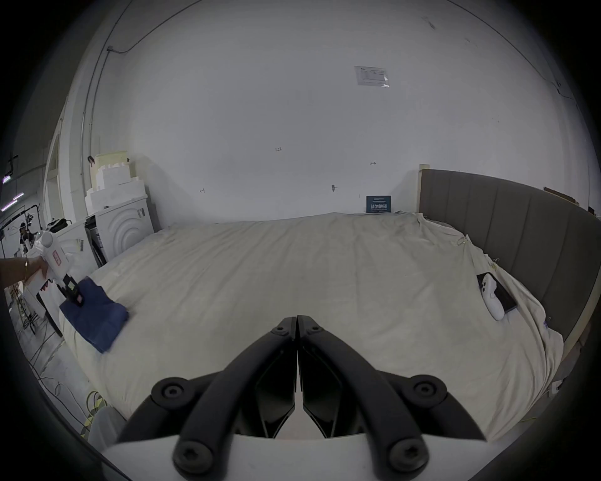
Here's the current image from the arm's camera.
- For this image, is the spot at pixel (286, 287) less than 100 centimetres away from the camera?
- Yes.
